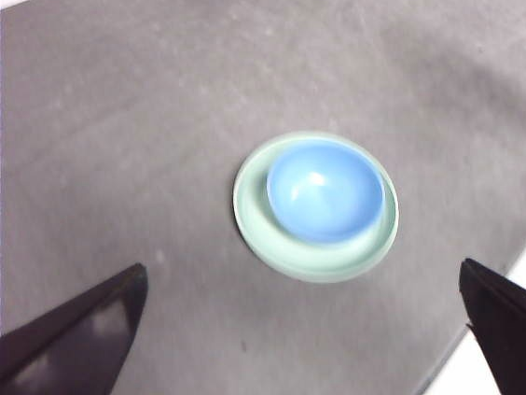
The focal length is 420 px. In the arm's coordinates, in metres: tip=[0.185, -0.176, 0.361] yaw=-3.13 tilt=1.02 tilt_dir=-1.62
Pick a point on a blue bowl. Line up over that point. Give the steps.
Blue bowl: pixel (326, 193)
Going straight down, the gripper lands: below the image
Error right in the image ~ 0.055 m
Error up in the image ~ 0.257 m
Image right, in the arm's axes = (cos(yaw), sin(yaw)) = (cos(-3.13), sin(-3.13)) = (-1.000, -0.012)
Image up, in the arm's axes = (-sin(yaw), cos(yaw)) = (0.012, -1.000)
Move = error right * image right + error up * image up = 0.055 * (-1.000, -0.012) + 0.257 * (0.012, -1.000) = (-0.052, -0.258) m
New position = tip + move = (0.185, -0.176) + (-0.052, -0.258) = (0.133, -0.434) m
Distance to move = sqrt((-0.052)**2 + (-0.258)**2) = 0.263 m
Already lined up (within 0.02 m)? 0.263 >= 0.02, so no
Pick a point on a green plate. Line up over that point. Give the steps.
Green plate: pixel (339, 261)
Going straight down, the gripper lands: below the image
Error right in the image ~ 0.067 m
Error up in the image ~ 0.165 m
Image right, in the arm's axes = (cos(yaw), sin(yaw)) = (cos(-3.13), sin(-3.13)) = (-1.000, -0.012)
Image up, in the arm's axes = (-sin(yaw), cos(yaw)) = (0.012, -1.000)
Move = error right * image right + error up * image up = 0.067 * (-1.000, -0.012) + 0.165 * (0.012, -1.000) = (-0.065, -0.166) m
New position = tip + move = (0.185, -0.176) + (-0.065, -0.166) = (0.120, -0.342) m
Distance to move = sqrt((-0.065)**2 + (-0.166)**2) = 0.178 m
Already lined up (within 0.02 m)? 0.178 >= 0.02, so no
